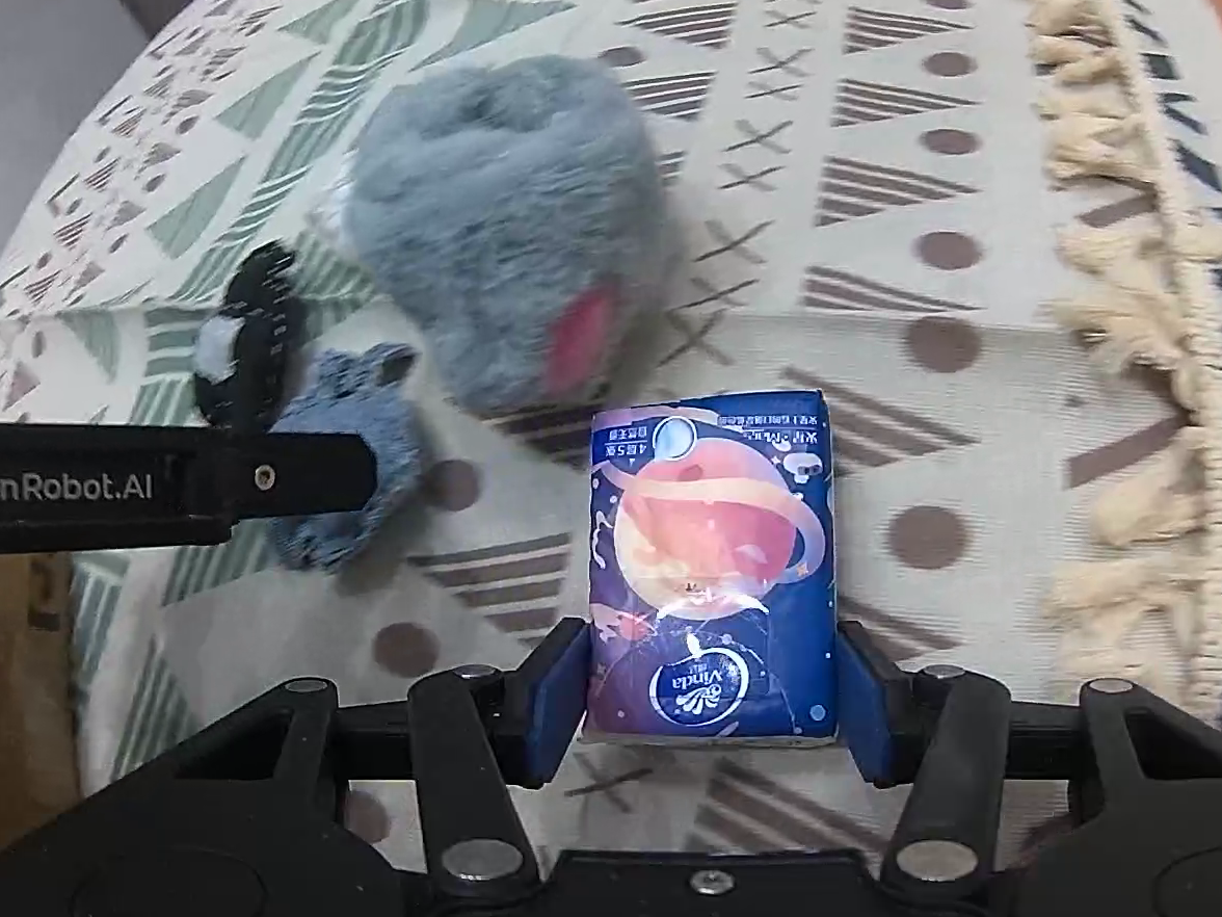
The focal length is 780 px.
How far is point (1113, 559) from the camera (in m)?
0.144
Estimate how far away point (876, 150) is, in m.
0.222
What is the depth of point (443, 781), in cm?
6.8
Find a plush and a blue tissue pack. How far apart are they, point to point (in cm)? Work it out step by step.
Plush: at (503, 232), depth ≈ 15.0 cm
Blue tissue pack: at (711, 565), depth ≈ 13.2 cm
Difference in the image plane ≈ 7.6 cm
Depth difference = 15.0 - 13.2 = 1.8 cm
Distance = √(difference in the image plane² + depth difference²) = √(7.6² + 1.8²) = 7.8 cm
